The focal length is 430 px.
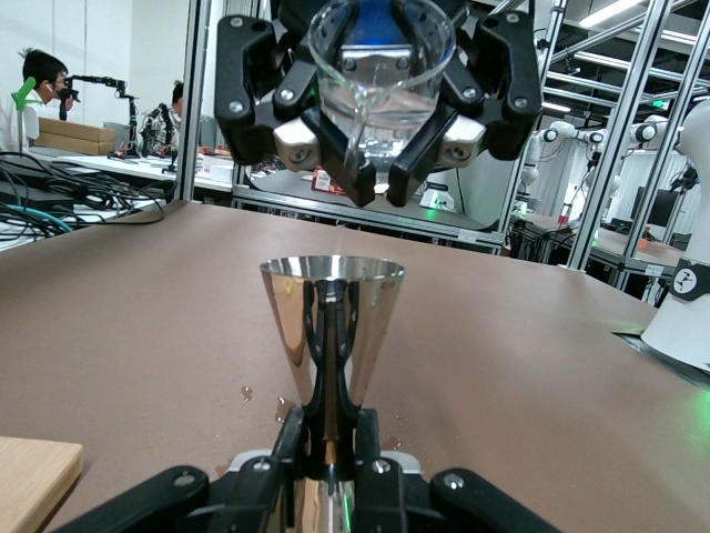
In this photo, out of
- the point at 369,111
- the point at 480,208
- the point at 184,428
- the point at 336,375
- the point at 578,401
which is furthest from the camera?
the point at 480,208

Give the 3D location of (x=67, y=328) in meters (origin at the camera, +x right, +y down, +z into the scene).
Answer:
(-0.275, 0.054, 0.402)

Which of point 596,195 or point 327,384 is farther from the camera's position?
point 596,195

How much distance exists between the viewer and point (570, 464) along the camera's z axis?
340mm

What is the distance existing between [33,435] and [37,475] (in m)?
0.060

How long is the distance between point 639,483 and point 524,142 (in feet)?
0.950

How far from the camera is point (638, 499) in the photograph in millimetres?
315

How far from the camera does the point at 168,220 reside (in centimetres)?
92.6

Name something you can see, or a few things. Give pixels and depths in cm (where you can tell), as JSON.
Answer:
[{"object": "steel jigger", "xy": [333, 321], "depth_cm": 12.2}, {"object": "glass beaker", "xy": [381, 77]}]

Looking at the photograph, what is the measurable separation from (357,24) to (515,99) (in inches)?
3.27

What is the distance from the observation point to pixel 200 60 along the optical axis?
1.098 m

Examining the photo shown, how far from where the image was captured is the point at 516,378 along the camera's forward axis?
1.571 ft

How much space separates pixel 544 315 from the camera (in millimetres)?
749

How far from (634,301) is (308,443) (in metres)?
1.091

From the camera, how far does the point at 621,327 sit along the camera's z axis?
768 millimetres

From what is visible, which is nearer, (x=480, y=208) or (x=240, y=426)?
(x=240, y=426)

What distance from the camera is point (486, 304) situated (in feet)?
2.469

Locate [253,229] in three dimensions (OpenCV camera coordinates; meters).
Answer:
(-0.245, -0.098, 1.003)
